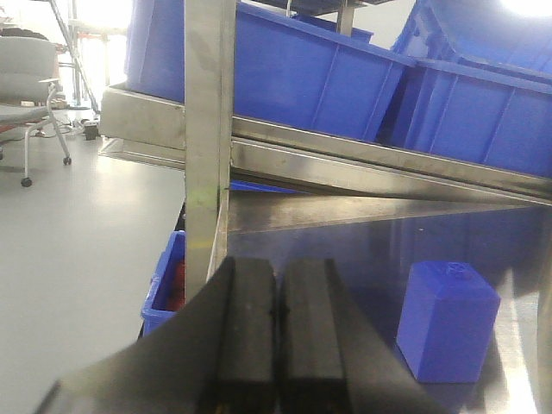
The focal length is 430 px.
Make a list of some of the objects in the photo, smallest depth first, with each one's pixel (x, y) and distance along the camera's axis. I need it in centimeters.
1. blue box: [449, 312], 28.1 cm
2. blue box: [155, 57], 64.6 cm
3. blue plastic bin: [461, 112], 68.4 cm
4. blue plastic bin: [292, 72], 68.7 cm
5. blue plastic bin: [153, 312], 79.5 cm
6. blue plastic bin: [473, 33], 91.8 cm
7. gray chair: [27, 65], 252.5 cm

